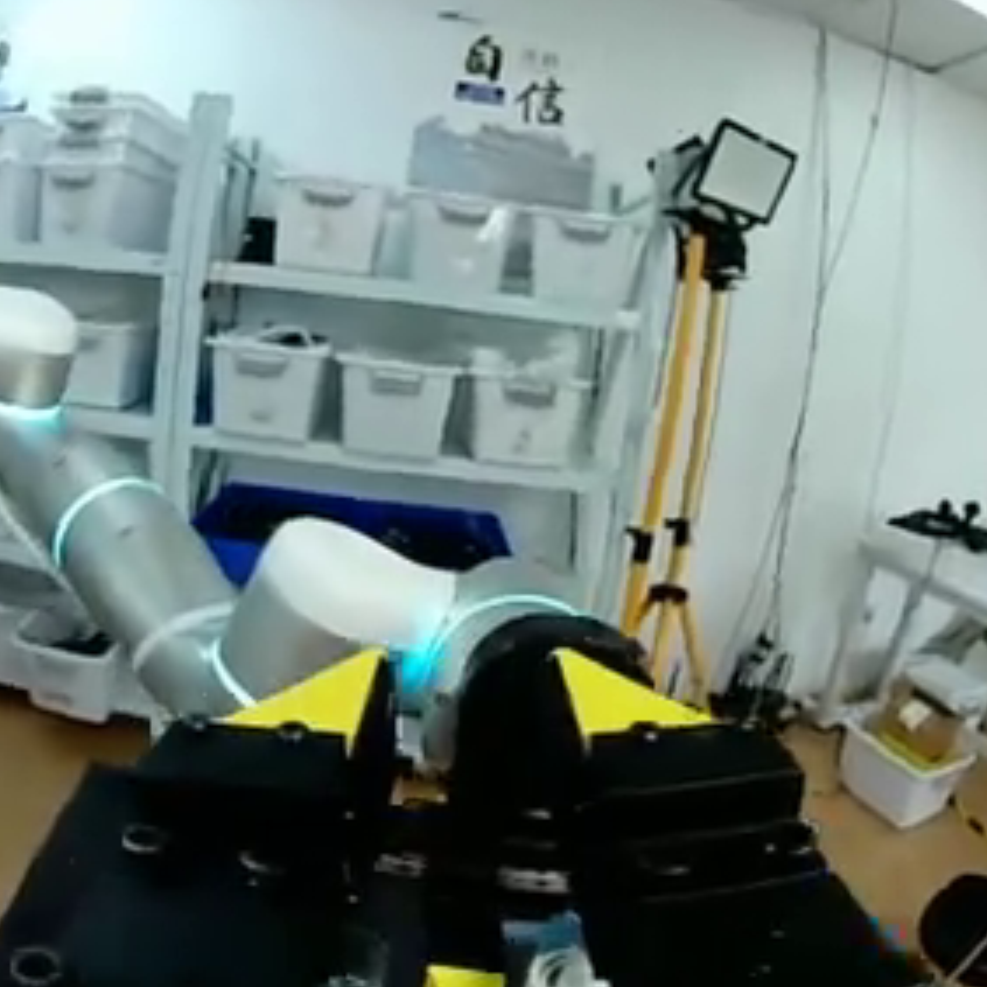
**I need the width of the white box at pixel 393,397. Report lengths in m. Leave out the unit.**
0.25

**Depth of the white box at pixel 393,397 from the viewer (m)? Leave out the unit.**
1.73

